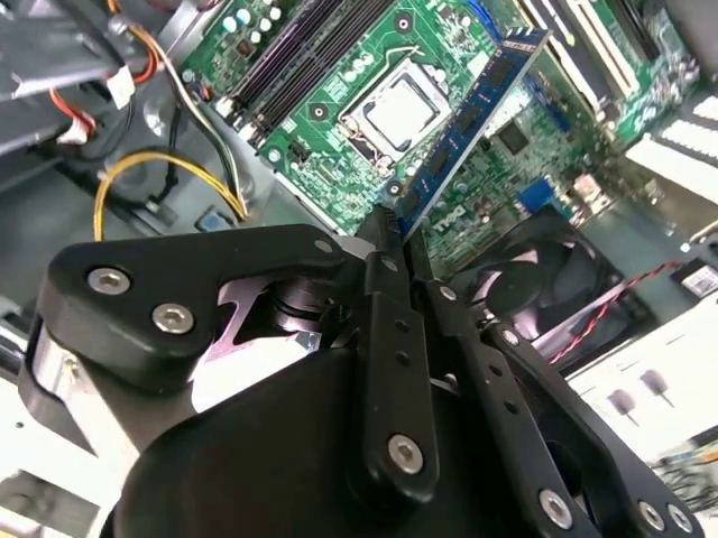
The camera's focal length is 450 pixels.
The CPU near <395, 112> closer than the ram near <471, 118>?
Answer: no
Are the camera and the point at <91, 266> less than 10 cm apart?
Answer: yes
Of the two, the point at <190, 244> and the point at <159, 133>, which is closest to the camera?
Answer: Of the point at <159, 133> and the point at <190, 244>, the one nearer the lens is the point at <190, 244>.
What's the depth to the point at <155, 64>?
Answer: The image puts the point at <155, 64> at a depth of 25.9 cm.
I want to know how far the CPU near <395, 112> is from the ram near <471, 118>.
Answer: The Euclidean distance from the CPU near <395, 112> to the ram near <471, 118> measures 14.8 cm.
